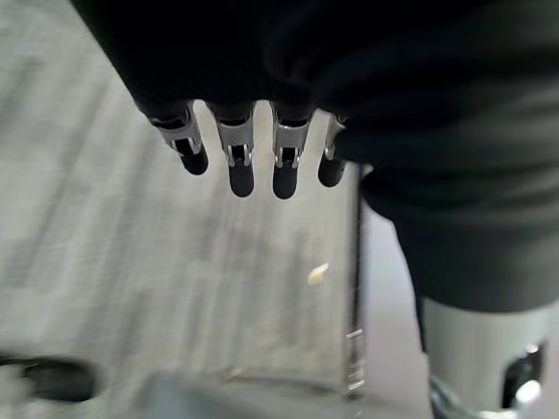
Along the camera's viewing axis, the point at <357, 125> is 6.7 cm out.
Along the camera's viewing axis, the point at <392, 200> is 7.2 cm out.
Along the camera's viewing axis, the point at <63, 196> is 51.4 cm out.
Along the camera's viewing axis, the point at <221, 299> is 64.5 cm out.
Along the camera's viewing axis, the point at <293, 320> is 74.8 cm out.
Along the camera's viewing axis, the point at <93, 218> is 53.3 cm out.
